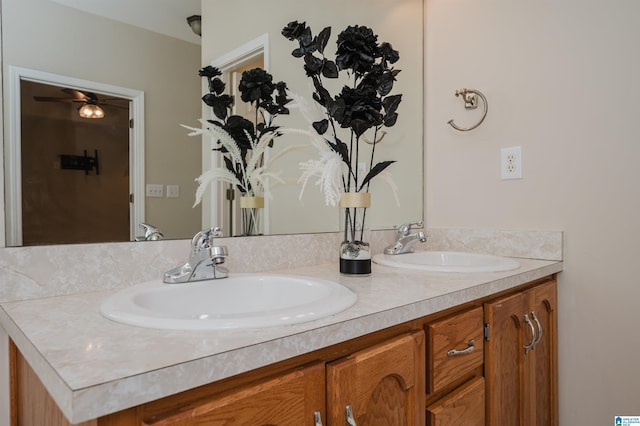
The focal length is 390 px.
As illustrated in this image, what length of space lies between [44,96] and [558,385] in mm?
1723

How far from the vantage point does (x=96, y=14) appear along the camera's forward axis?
2.92 feet

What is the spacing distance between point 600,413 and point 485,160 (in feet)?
3.07

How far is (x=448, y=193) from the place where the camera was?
65.5 inches

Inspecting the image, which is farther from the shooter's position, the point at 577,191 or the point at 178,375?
the point at 577,191

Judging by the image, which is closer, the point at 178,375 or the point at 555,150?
the point at 178,375

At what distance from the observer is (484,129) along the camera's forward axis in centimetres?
153

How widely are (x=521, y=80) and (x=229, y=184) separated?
1.12 metres

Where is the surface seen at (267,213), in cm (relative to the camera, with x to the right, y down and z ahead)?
(-16, 0, 118)

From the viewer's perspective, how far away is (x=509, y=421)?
3.50 ft

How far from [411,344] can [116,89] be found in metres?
0.88

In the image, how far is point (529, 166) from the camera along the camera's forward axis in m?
1.40

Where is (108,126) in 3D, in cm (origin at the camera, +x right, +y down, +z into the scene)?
(-50, -20, 90)

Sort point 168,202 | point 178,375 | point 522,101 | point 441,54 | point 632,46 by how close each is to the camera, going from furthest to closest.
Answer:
point 441,54 > point 522,101 > point 632,46 > point 168,202 > point 178,375

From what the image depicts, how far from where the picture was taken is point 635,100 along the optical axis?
117cm

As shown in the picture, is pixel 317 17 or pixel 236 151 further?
pixel 317 17

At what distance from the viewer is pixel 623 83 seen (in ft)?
3.91

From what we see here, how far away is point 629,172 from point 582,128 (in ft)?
0.65

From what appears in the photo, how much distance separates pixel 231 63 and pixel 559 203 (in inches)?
46.1

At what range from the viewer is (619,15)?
3.95 ft

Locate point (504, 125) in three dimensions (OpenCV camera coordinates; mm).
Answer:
(703, -333, 1468)

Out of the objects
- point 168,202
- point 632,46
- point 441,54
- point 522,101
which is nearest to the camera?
point 168,202

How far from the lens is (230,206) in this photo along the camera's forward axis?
3.63 feet
